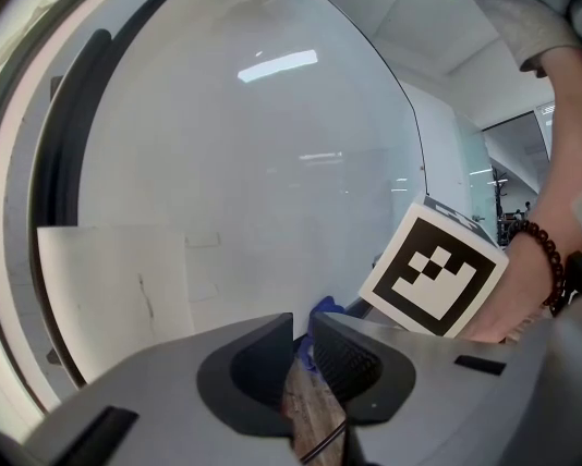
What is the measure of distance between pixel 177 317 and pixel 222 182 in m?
0.12

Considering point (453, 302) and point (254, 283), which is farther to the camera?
point (254, 283)

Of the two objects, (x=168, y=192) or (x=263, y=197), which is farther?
(x=263, y=197)

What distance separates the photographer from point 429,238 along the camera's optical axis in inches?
2.69

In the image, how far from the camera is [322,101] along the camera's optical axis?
21.3 centimetres

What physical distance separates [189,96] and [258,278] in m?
0.18

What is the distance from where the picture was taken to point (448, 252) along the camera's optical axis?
2.46 inches

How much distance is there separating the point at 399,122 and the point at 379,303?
741 mm

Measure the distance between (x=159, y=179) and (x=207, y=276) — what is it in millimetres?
86

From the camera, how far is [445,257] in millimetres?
63

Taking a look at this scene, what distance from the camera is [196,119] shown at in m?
0.12

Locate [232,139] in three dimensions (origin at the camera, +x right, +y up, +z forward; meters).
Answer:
(-0.056, 0.086, 0.139)

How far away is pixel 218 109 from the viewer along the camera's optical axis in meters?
0.13

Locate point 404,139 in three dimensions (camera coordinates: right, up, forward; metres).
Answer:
(0.463, 0.391, 0.529)

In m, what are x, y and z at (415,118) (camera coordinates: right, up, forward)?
(0.801, 0.769, 0.765)

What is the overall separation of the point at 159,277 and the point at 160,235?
0.03 meters

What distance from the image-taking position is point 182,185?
11.8 cm

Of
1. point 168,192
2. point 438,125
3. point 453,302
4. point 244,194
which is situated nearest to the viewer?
point 453,302

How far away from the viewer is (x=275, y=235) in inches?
6.91

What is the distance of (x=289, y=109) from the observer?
0.18m

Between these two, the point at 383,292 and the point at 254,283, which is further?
the point at 254,283

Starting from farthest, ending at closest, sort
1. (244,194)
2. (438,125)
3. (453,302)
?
1. (438,125)
2. (244,194)
3. (453,302)
